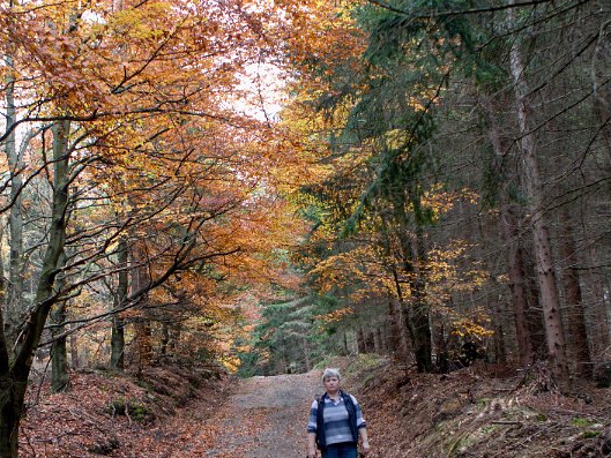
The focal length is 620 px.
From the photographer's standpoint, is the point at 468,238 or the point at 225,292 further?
the point at 225,292

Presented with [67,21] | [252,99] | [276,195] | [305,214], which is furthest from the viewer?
[305,214]

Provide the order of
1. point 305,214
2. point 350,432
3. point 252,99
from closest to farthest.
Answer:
point 350,432, point 252,99, point 305,214

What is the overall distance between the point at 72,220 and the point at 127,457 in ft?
24.1

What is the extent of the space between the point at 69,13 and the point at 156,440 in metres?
11.0

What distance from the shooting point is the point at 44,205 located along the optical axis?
21.6 metres

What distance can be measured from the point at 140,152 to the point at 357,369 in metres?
18.6

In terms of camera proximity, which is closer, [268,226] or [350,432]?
[350,432]

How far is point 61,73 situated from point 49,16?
7.11 feet

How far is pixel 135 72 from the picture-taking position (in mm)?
8777

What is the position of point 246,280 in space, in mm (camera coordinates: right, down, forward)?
(-2035, 1792, 21078)

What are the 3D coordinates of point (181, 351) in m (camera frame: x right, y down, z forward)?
(-5.27, 5.21, 25.84)

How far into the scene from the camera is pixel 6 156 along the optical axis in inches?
641

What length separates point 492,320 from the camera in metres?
16.7

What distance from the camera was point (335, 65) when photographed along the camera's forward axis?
38.0 ft

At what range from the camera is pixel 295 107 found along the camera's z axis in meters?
16.3

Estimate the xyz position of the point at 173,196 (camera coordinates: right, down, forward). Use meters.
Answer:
(-2.60, -0.63, 12.09)

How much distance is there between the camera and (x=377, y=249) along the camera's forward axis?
50.1 feet

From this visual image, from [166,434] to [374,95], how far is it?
11249mm

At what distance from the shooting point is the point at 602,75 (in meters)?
5.50

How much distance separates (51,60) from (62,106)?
1853mm

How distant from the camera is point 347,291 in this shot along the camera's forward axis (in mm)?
20124
